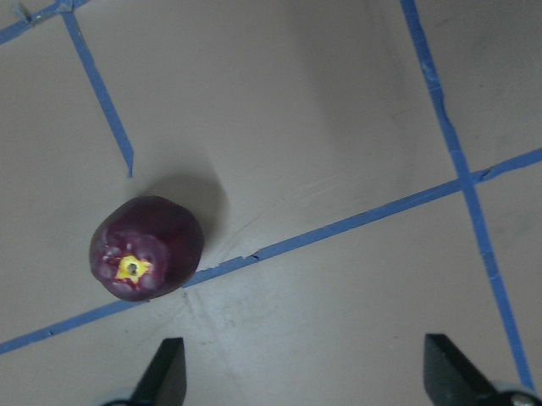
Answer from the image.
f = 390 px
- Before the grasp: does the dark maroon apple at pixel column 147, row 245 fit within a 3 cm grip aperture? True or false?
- False
